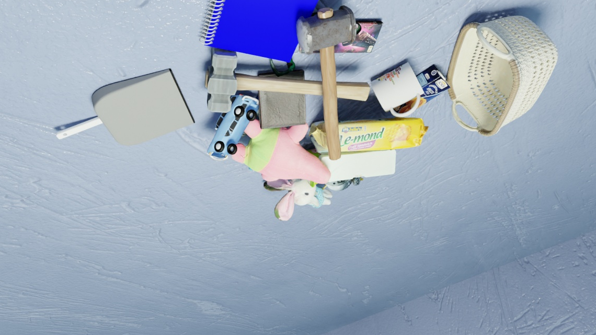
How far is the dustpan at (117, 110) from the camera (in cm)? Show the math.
Endpoints: (56, 136), (182, 94)
Real span ≈ 26.3 cm
Span in the image = √((182 - 56)² + (136 - 94)²) = 133 px
Focal length ≈ 480 px
Depth = focal length · real span / span in the image = 480 · 26.3 / 133 = 94.9 cm
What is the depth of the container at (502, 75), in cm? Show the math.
Endpoints: (496, 18), (495, 133)
Real span ≈ 24.1 cm
Span in the image = √((496 - 495)² + (133 - 18)²) = 115 px
Depth = focal length · real span / span in the image = 480 · 24.1 / 115 = 100.6 cm
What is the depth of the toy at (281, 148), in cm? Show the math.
Endpoints: (232, 158), (326, 166)
Real span ≈ 21.3 cm
Span in the image = √((326 - 232)² + (166 - 158)²) = 94 px
Depth = focal length · real span / span in the image = 480 · 21.3 / 94 = 108.8 cm
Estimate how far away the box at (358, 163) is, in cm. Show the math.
Endpoints: (321, 161), (396, 157)
Real span ≈ 18.2 cm
Span in the image = √((396 - 321)² + (161 - 157)²) = 75 px
Depth = focal length · real span / span in the image = 480 · 18.2 / 75 = 116.5 cm
